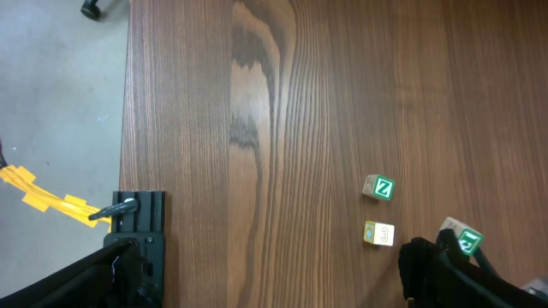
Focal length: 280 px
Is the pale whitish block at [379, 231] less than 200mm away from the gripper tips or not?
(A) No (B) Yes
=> (A) No
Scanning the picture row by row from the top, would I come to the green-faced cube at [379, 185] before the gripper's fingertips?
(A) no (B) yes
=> (B) yes
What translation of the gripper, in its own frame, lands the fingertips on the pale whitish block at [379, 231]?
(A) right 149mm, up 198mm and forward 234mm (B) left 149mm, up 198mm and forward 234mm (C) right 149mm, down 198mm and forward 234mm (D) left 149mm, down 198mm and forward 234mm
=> (C) right 149mm, down 198mm and forward 234mm
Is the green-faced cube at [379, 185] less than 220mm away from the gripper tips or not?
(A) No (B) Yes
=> (A) No
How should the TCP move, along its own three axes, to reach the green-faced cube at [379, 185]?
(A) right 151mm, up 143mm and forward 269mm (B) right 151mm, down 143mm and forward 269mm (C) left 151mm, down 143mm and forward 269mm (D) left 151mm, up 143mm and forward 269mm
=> (B) right 151mm, down 143mm and forward 269mm
